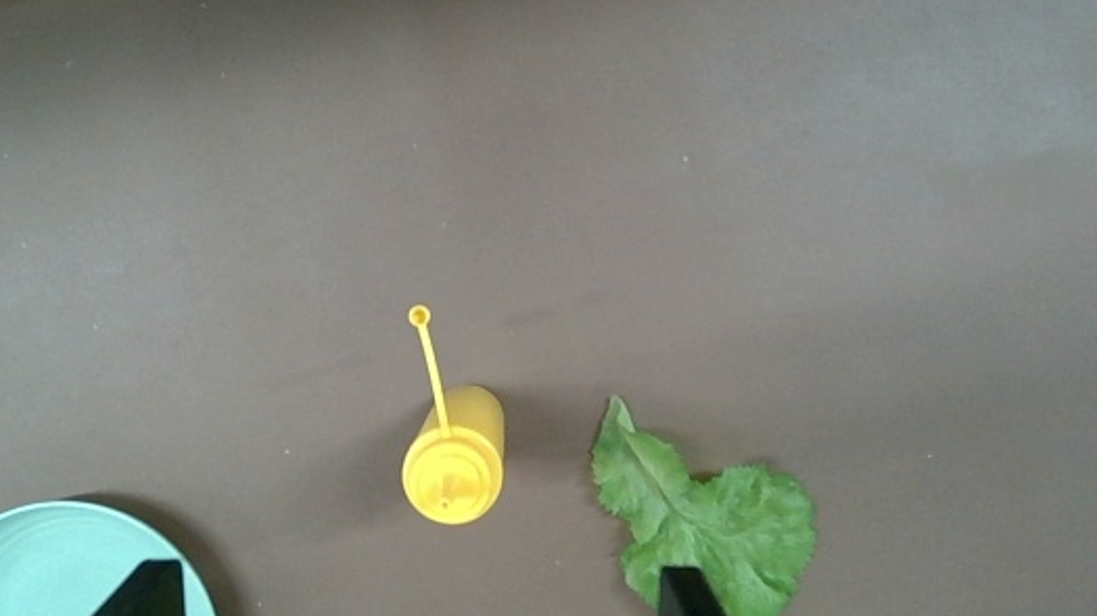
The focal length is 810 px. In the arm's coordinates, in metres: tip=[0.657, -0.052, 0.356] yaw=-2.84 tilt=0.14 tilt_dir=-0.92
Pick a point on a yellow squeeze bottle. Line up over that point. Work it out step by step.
Yellow squeeze bottle: at (456, 458)
Going straight down, the gripper lands at: (484, 397)
Error right in the image ≈ -0.009 m
Error up in the image ≈ -0.015 m
Image right, in the arm's axes = (cos(yaw), sin(yaw)) = (cos(-2.84), sin(-2.84)) = (-0.955, -0.297)
Image up, in the arm's axes = (-sin(yaw), cos(yaw)) = (0.297, -0.955)
Move = error right * image right + error up * image up = -0.009 * (-0.955, -0.297) + (-0.015) * (0.297, -0.955) = (0.004, 0.017) m
Goal = tip + move = (0.657, -0.052) + (0.004, 0.017) = (0.661, -0.035) m
Length of the move = sqrt(0.004^2 + 0.017^2) = 0.017 m
Lined up before moving (within 0.02 m)? 0.017 < 0.02, so yes
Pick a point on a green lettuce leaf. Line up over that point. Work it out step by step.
Green lettuce leaf: at (738, 525)
Going straight down, the gripper lands at: (484, 397)
Error right in the image ≈ 0.157 m
Error up in the image ≈ -0.085 m
Image right, in the arm's axes = (cos(yaw), sin(yaw)) = (cos(-2.84), sin(-2.84)) = (-0.955, -0.297)
Image up, in the arm's axes = (-sin(yaw), cos(yaw)) = (0.297, -0.955)
Move = error right * image right + error up * image up = 0.157 * (-0.955, -0.297) + (-0.085) * (0.297, -0.955) = (-0.175, 0.035) m
Goal = tip + move = (0.657, -0.052) + (-0.175, 0.035) = (0.482, -0.017) m
Length of the move = sqrt((-0.175)^2 + 0.035^2) = 0.178 m
Lined up before moving (within 0.02 m)? 0.178 >= 0.02, so no
